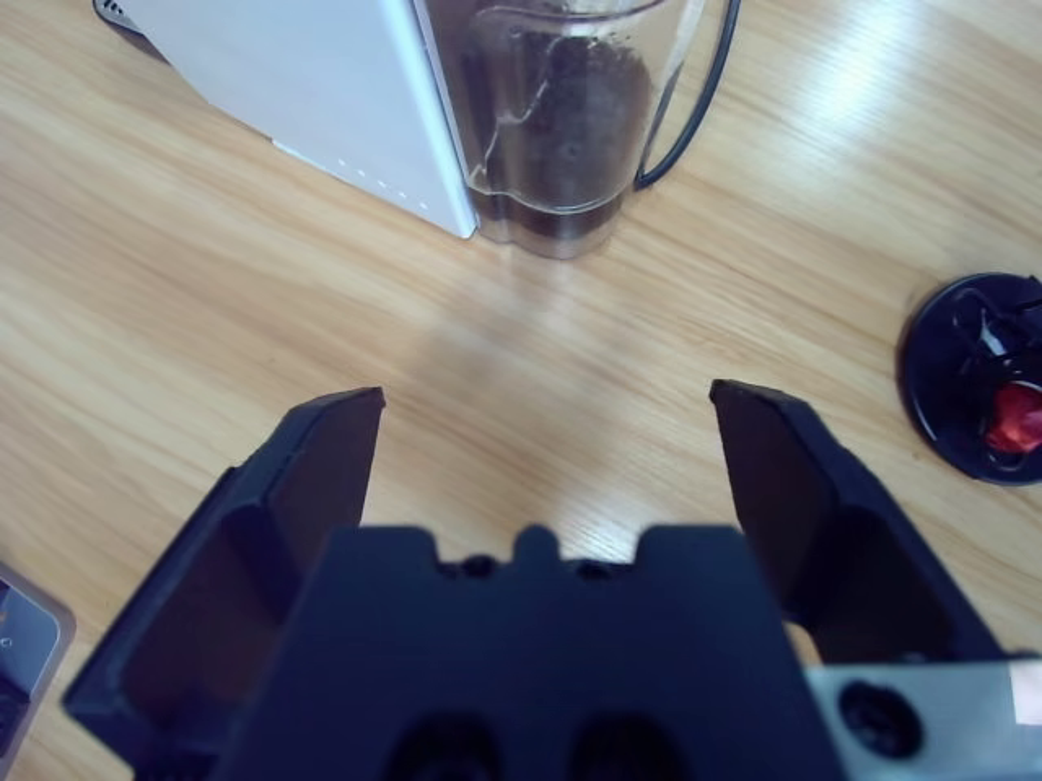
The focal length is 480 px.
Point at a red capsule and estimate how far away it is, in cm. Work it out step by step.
Location: (1013, 418)
Opposite edges: (1013, 383), (1013, 453)
Size in the image = 453 − 383 = 70 px
Actual size ≈ 3.1 cm
Distance from the camera = focal length × actual size ÷ size in the image = 480 × 3.1 ÷ 70 = 21.3 cm
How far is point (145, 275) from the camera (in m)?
0.257
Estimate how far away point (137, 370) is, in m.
0.252
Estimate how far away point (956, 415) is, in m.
0.237
